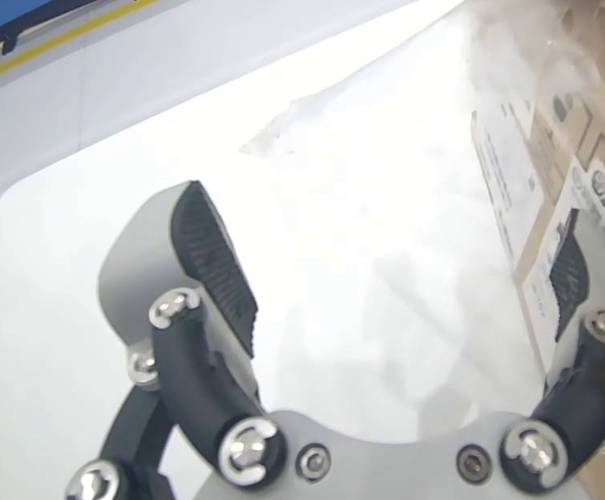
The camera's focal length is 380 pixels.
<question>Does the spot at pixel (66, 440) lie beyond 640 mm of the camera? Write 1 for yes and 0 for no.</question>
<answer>0</answer>
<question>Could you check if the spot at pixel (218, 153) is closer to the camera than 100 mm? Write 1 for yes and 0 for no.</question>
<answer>0</answer>
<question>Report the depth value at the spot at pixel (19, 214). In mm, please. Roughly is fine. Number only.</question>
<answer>390</answer>
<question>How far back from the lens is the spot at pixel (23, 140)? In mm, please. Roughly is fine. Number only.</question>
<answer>1666</answer>
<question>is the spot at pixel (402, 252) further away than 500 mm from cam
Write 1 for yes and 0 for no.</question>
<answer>0</answer>
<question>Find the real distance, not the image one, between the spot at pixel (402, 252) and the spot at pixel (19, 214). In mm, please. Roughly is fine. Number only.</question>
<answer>347</answer>
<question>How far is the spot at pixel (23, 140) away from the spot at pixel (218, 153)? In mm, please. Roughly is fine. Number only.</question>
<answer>1702</answer>
